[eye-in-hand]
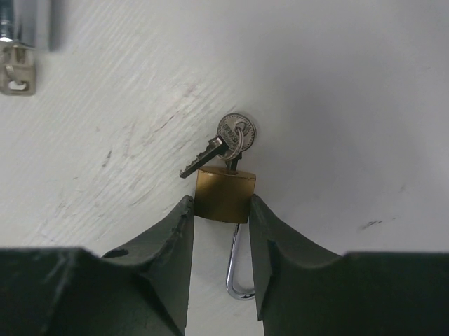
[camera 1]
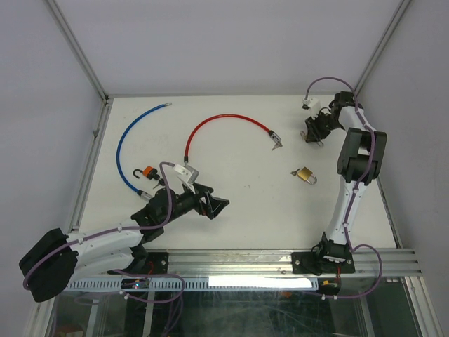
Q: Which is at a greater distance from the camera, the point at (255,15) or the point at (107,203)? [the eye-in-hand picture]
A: The more distant is the point at (107,203).
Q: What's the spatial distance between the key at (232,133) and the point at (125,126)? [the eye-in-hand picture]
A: roughly 59 mm
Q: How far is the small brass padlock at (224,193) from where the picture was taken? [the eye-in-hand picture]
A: I'd estimate 138 mm.
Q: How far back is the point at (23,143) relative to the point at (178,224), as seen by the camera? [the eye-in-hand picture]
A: 55 mm.
